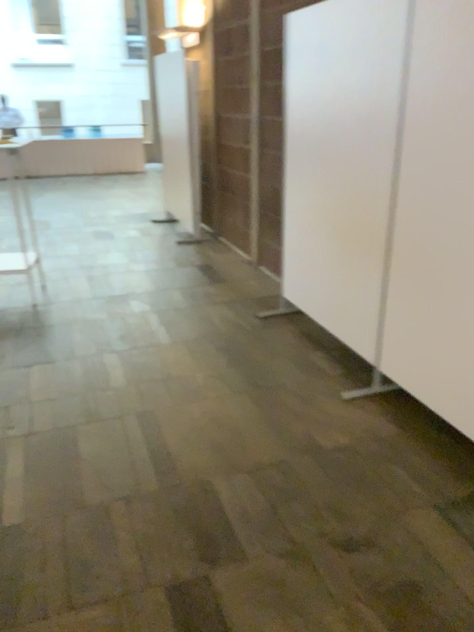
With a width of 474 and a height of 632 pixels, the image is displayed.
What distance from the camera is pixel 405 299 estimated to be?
2.50 metres

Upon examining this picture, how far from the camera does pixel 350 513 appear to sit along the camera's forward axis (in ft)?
6.65

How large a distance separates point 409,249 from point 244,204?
2776 mm

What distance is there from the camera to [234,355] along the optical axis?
330 cm

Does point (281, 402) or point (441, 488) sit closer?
point (441, 488)

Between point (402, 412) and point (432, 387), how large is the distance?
1.10 ft

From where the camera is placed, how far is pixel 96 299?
4246 millimetres

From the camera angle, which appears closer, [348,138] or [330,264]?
[348,138]

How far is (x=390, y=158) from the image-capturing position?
2.46 metres

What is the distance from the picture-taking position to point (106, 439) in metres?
2.49

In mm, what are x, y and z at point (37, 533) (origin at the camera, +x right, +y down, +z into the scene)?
(-737, 804, 1952)

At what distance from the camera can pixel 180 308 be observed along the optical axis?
13.3 ft

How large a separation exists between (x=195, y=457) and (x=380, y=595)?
38.0 inches

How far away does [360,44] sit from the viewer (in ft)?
8.38

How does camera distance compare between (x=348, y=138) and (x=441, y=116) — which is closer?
(x=441, y=116)

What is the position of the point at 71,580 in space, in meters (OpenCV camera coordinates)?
(-0.55, 0.88, 1.76)

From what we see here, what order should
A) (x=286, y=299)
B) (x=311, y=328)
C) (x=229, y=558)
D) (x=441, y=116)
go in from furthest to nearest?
(x=286, y=299), (x=311, y=328), (x=441, y=116), (x=229, y=558)

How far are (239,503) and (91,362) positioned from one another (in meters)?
1.52

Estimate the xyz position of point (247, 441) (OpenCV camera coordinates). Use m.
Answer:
(0.04, 0.59, 2.46)

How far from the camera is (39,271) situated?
15.4 ft

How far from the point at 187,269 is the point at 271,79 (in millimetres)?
1778

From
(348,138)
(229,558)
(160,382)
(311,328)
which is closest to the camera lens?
(229,558)

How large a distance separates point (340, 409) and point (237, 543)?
3.35 feet
